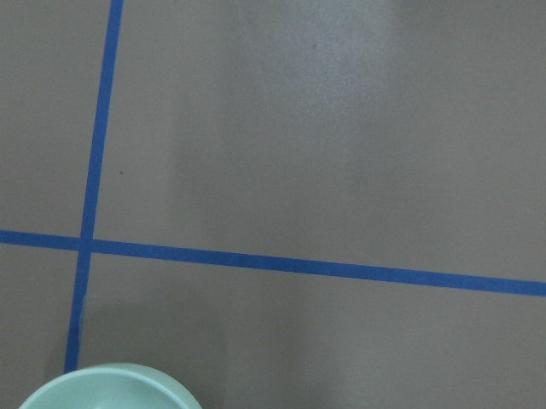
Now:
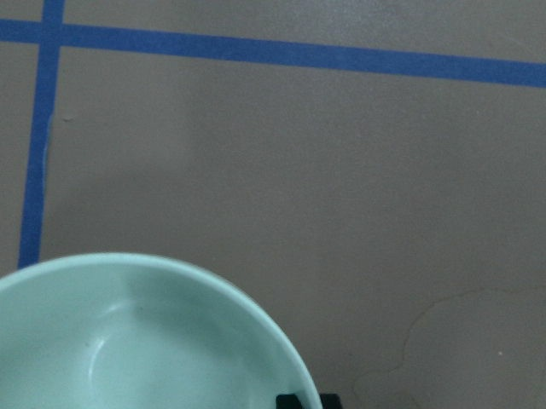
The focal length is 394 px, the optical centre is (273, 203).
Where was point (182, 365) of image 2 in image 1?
out of view
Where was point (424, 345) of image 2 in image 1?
out of view
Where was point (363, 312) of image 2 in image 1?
out of view
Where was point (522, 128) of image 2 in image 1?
[359, 297]
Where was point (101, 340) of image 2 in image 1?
out of view
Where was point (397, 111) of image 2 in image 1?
[285, 286]
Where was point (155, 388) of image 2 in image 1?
out of view
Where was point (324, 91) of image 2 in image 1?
[241, 274]
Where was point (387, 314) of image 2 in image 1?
out of view
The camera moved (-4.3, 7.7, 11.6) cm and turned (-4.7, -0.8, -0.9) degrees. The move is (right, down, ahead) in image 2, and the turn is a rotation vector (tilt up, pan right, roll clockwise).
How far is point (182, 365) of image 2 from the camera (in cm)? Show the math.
Same point in image 1: out of view, so can't triangulate
Depth by eye ≈ 17.2 cm
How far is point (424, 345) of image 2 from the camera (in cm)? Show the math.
Same point in image 1: out of view, so can't triangulate
Depth by eye ≈ 17.4 cm
